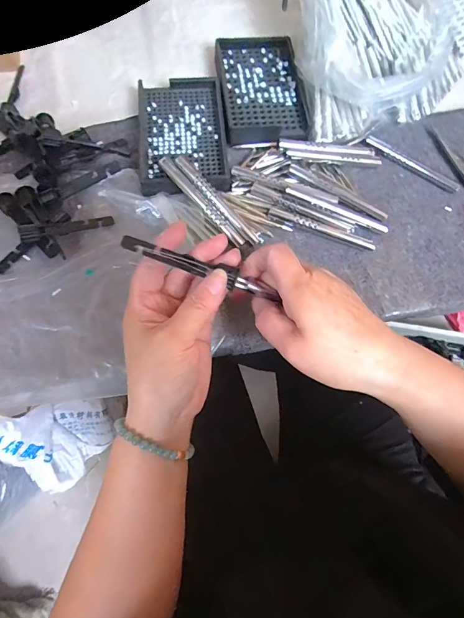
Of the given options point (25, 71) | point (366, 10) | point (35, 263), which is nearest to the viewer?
point (35, 263)

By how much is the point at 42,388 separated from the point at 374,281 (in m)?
0.32

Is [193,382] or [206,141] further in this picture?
[206,141]

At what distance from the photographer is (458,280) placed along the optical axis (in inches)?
13.74

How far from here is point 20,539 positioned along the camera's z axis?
0.78m

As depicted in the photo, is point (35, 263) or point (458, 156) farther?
point (458, 156)

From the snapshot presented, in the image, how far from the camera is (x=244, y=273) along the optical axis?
0.26 metres

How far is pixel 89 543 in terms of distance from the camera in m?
0.24

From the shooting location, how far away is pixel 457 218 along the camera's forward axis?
374 millimetres

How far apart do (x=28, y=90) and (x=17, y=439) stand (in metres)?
0.63

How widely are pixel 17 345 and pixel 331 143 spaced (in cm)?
36.9

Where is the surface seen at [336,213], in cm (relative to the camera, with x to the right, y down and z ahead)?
(10.4, -9.5, 35.0)

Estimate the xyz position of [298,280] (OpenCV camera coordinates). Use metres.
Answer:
(0.043, -0.018, 0.230)

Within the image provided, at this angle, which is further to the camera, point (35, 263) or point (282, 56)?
point (282, 56)

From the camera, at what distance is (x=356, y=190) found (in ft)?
1.24

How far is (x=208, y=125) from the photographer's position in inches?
14.98

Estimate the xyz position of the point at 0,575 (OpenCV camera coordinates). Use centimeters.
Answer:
(-51.4, 59.2, 78.2)

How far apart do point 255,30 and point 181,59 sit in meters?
0.10

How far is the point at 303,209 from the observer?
13.69 inches

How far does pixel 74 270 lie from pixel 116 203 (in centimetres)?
7.9

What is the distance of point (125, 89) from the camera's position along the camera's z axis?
1.348 feet

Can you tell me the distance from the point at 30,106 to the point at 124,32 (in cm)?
15.5

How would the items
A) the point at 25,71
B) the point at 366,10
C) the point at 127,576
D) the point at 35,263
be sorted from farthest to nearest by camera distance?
the point at 25,71 > the point at 366,10 > the point at 35,263 > the point at 127,576
